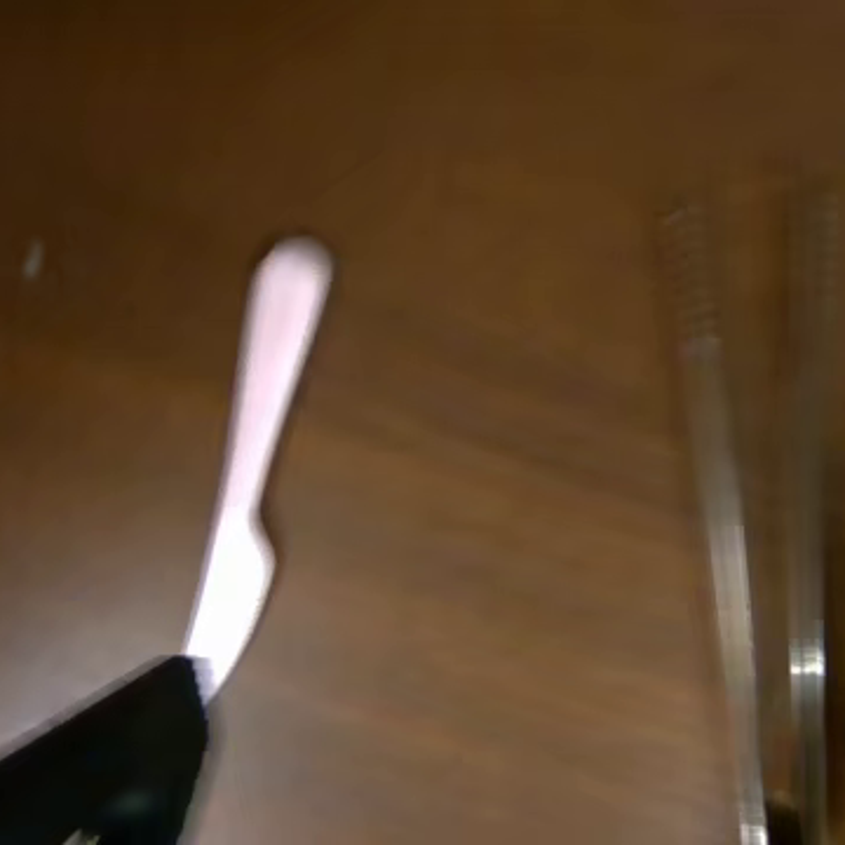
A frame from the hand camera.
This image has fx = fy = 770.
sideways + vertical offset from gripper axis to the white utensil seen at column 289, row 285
left 0.083 metres and up 0.002 metres
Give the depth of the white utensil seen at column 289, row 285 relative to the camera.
0.253 metres
